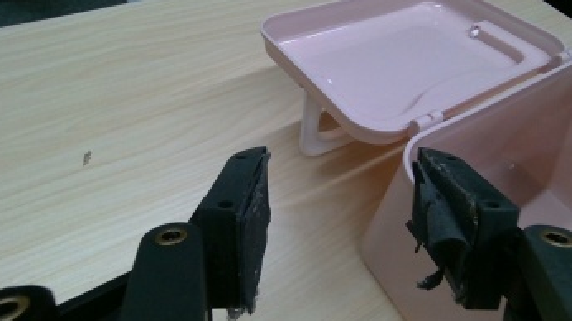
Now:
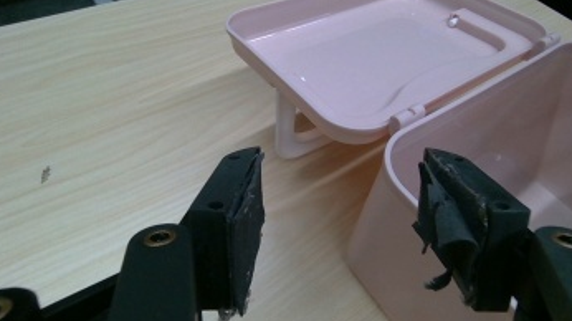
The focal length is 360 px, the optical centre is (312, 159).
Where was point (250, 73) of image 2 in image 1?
[278, 72]
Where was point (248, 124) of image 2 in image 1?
[273, 121]
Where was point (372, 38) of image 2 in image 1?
[396, 46]
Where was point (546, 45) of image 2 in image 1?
[562, 60]
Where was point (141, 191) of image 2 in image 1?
[172, 177]
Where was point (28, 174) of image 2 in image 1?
[72, 156]
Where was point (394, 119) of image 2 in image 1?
[414, 123]
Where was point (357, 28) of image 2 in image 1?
[382, 35]
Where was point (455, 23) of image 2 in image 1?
[476, 35]
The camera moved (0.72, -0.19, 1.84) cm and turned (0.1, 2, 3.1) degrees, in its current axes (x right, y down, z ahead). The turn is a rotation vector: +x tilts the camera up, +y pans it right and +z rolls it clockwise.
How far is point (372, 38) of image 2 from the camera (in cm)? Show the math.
Same point in image 1: (396, 46)
Lens distortion: small
Without the rotation = (396, 46) rotated by (-0.1, -2, -3.1) degrees = (377, 43)
Shift in x = 377 − 372 = 5 px, too small to triangulate
Depth ≈ 29.8 cm
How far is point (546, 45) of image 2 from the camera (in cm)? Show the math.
Same point in image 1: (562, 60)
Lens distortion: small
Without the rotation = (562, 60) rotated by (-0.1, -2, -3.1) degrees = (538, 50)
Shift in x = 538 − 546 = -8 px, too small to triangulate
Depth ≈ 25.2 cm
